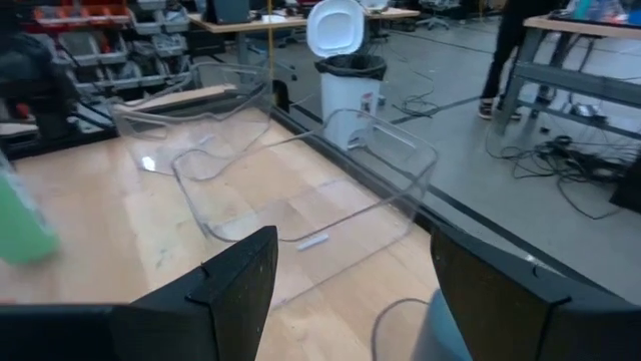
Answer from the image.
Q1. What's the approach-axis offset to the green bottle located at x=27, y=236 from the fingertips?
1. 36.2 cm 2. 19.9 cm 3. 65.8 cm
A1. 2.

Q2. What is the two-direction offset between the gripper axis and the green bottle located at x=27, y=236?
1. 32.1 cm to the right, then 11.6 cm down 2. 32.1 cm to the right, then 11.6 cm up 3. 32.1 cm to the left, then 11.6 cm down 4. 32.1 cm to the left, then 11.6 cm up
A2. 3.

